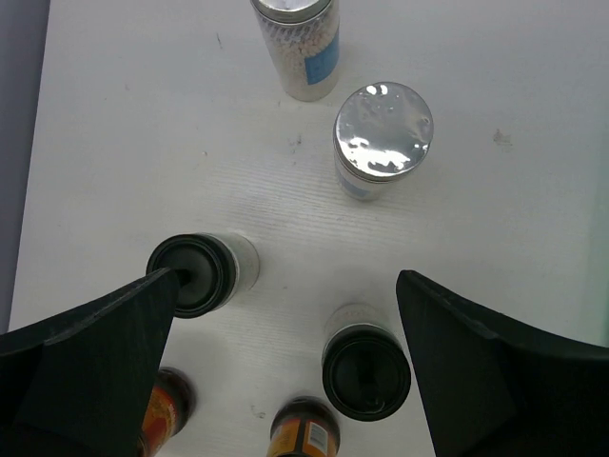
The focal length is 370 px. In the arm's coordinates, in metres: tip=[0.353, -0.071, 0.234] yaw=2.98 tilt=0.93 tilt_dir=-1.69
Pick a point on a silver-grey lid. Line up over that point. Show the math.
Silver-grey lid: at (383, 128)
Where the gripper would land: (309, 262)
Offset right in the image ≈ 0.049 m
Offset up in the image ≈ 0.081 m
Image right, in the arm's axes = (cos(yaw), sin(yaw)) = (cos(2.98), sin(2.98)) = (-0.987, 0.161)
Image up, in the arm's axes = (-sin(yaw), cos(yaw)) = (-0.161, -0.987)
Move = offset right × image right + offset up × image up = 0.049 × (-0.987, 0.161) + 0.081 × (-0.161, -0.987) = (-0.061, -0.072) m
Goal = tip + move = (0.353, -0.071) + (-0.061, -0.072) = (0.292, -0.143) m
Distance to move = √((-0.061)² + (-0.072)²) = 0.094 m
Already lined up (within 0.02 m)? 0.094 ≥ 0.02, so no
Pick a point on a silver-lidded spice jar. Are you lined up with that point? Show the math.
Silver-lidded spice jar: at (299, 29)
Where the gripper would land: (309, 262)
Offset right in the image ≈ -0.002 m
Offset up in the image ≈ 0.155 m
Image right, in the arm's axes = (cos(yaw), sin(yaw)) = (cos(2.98), sin(2.98)) = (-0.987, 0.161)
Image up, in the arm's axes = (-sin(yaw), cos(yaw)) = (-0.161, -0.987)
Move = offset right × image right + offset up × image up = -0.002 × (-0.987, 0.161) + 0.155 × (-0.161, -0.987) = (-0.023, -0.153) m
Goal = tip + move = (0.353, -0.071) + (-0.023, -0.153) = (0.330, -0.224) m
Distance to move = √((-0.023)² + (-0.153)²) = 0.155 m
Lined up (within 0.02 m)? 0.155 ≥ 0.02, so no
